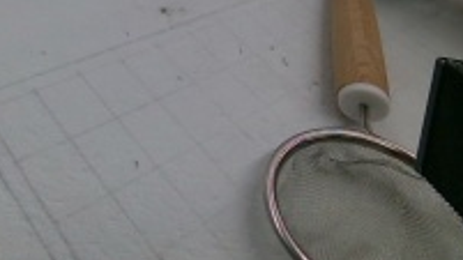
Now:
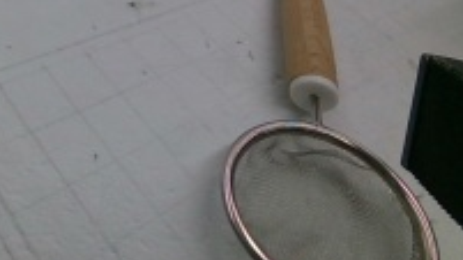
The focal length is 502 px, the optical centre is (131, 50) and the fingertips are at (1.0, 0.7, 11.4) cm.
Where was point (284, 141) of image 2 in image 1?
[331, 149]
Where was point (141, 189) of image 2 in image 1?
[184, 197]
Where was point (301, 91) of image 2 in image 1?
[350, 100]
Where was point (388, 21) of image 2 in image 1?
[419, 28]
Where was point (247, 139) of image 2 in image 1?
[290, 146]
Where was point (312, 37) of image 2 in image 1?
[361, 47]
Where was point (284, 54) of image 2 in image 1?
[329, 62]
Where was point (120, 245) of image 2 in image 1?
[167, 254]
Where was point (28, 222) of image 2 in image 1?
[72, 230]
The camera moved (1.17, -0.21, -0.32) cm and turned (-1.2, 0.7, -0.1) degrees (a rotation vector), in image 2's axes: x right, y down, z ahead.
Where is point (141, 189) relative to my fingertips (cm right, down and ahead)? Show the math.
Match in image 1: (184, 197)
Lens distortion: small
Without the rotation = (184, 197) rotated by (1.2, -0.7, 0.1) degrees = (177, 186)
Disparity in x = 177 − 141 = 36 px
Pixels from centre = 177 − 131 = 46 px
Depth = (focal length × move right − pixels from centre × move ahead) ÷ disparity = (502 × 1.17 − 46 × (-0.32)) ÷ 36 = (587.34 − (-14.72)) ÷ 36 = 602.06 ÷ 36 = 16.7 cm
Right of the camera = (x − centre x) × depth ÷ focal length = (141 − 131) × 16.7 ÷ 502 = 0.3 cm
Down from the camera = (y − centre y) × depth ÷ focal length = (189 − 50) × 16.7 ÷ 502 = 4.6 cm
From the fingertips = (right, down, depth) − fingertips = (0.3, 4.6, 16.7) − (1.0, 0.7, 11.4) = (-0.7, 3.9, 5.3) cm
Between the fingers? no
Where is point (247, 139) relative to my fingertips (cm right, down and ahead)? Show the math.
Match in image 1: (290, 146)
Lens distortion: small
Without the rotation = (290, 146) rotated by (1.2, -0.7, 0.1) degrees = (283, 135)
Disparity in x = 283 − 247 = 36 px
Pixels from centre = 283 − 131 = 152 px
Depth = (focal length × move right − pixels from centre × move ahead) ÷ disparity = (502 × 1.17 − 152 × (-0.32)) ÷ 36 = (587.34 − (-48.64)) ÷ 36 = 635.98 ÷ 36 = 17.7 cm
Right of the camera = (x − centre x) × depth ÷ focal length = (247 − 131) × 17.7 ÷ 502 = 4.1 cm
Down from the camera = (y − centre y) × depth ÷ focal length = (139 − 50) × 17.7 ÷ 502 = 3.1 cm
From the fingertips = (right, down, depth) − fingertips = (4.1, 3.1, 17.7) − (1.0, 0.7, 11.4) = (3.1, 2.4, 6.3) cm
Between the fingers? no
